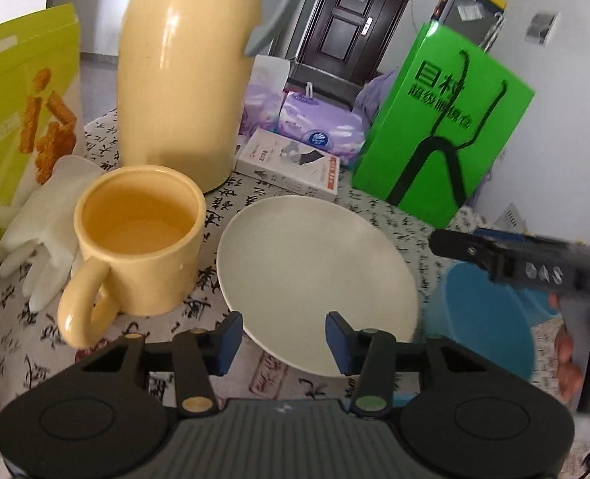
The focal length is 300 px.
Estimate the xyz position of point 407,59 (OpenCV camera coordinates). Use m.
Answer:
(0.151, -0.240, 0.323)

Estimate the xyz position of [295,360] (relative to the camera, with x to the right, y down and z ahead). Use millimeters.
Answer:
(0, 90, 210)

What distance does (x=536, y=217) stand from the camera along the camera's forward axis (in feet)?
3.524

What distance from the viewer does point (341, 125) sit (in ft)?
1.369

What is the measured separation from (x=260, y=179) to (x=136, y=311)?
22.3cm

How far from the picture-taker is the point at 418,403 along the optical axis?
0.055 m

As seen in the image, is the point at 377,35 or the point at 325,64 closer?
the point at 377,35

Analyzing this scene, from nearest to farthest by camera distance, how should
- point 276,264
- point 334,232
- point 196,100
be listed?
1. point 196,100
2. point 276,264
3. point 334,232

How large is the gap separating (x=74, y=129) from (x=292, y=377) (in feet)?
1.118

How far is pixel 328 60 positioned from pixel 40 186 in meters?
4.549

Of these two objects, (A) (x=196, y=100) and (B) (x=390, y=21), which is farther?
(B) (x=390, y=21)

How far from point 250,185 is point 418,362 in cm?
29.9

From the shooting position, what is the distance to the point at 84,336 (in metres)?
0.137

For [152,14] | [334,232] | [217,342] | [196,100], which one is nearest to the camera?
[217,342]

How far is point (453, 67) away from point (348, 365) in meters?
0.363

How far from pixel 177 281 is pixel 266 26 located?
0.682 ft

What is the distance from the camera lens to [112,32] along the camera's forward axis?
6.777 ft

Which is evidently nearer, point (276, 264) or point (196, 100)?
point (196, 100)

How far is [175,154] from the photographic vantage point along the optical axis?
257 mm

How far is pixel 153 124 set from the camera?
233 millimetres

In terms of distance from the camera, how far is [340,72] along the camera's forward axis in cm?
392.5

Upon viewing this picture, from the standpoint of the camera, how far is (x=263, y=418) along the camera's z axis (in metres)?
0.054

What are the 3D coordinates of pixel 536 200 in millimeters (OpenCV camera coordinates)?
(1202, -202, 1107)
